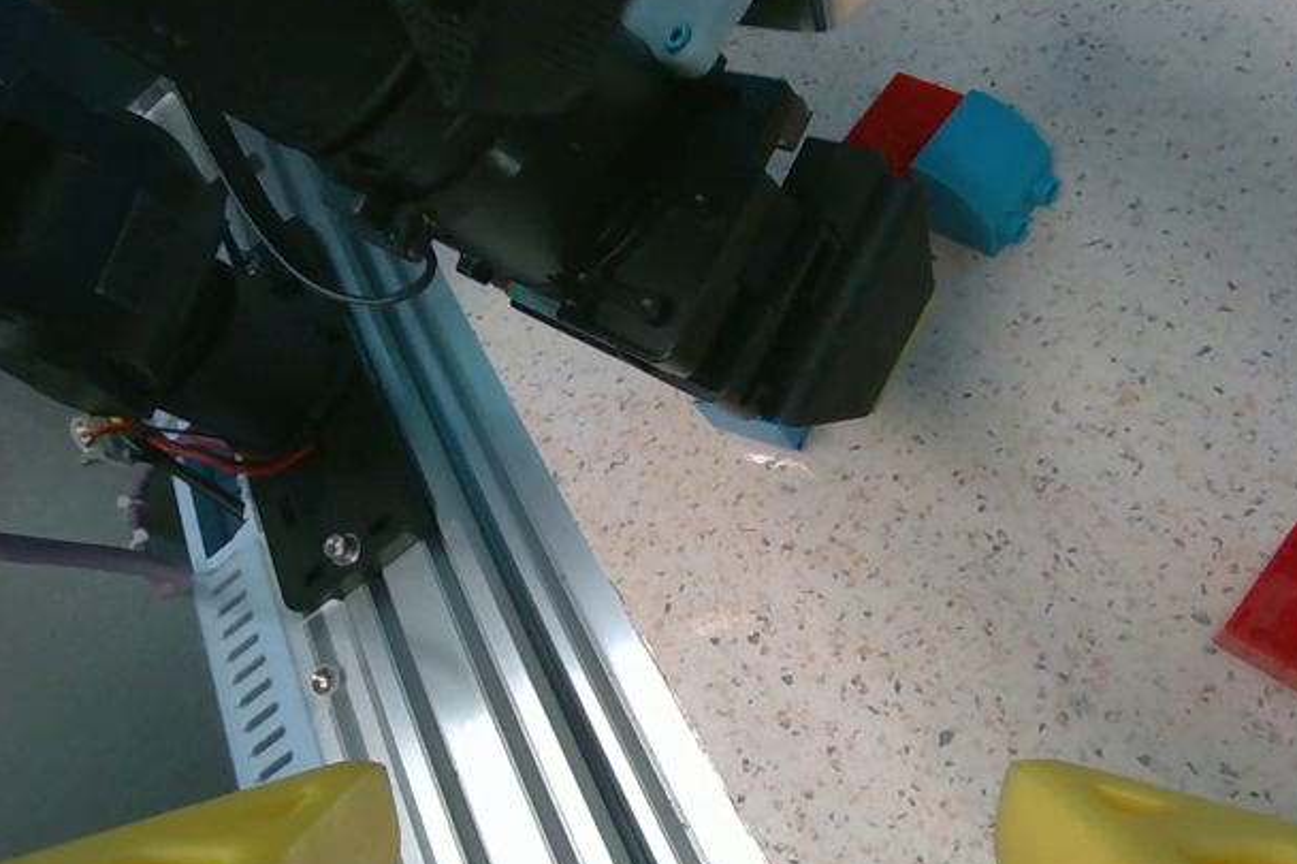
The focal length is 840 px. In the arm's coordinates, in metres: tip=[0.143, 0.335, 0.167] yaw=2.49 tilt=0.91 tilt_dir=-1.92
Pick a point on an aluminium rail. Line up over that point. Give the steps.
Aluminium rail: pixel (532, 679)
Spot straight below the gripper: (901, 820)
Offset right in the image ≈ -0.118 m
Offset up in the image ≈ 0.047 m
Image right, in the arm's axes = (cos(yaw), sin(yaw)) = (cos(2.49), sin(2.49)) = (-0.795, 0.606)
Image up, in the arm's axes = (-sin(yaw), cos(yaw)) = (-0.606, -0.795)
Move = offset right * image right + offset up * image up = -0.118 * (-0.795, 0.606) + 0.047 * (-0.606, -0.795) = (0.065, -0.109) m
Goal = tip + move = (0.143, 0.335) + (0.065, -0.109) = (0.208, 0.226) m
Distance to move = sqrt(0.065^2 + (-0.109)^2) = 0.127 m
Lined up to begin with (within 0.02 m)? 0.127 >= 0.02, so no
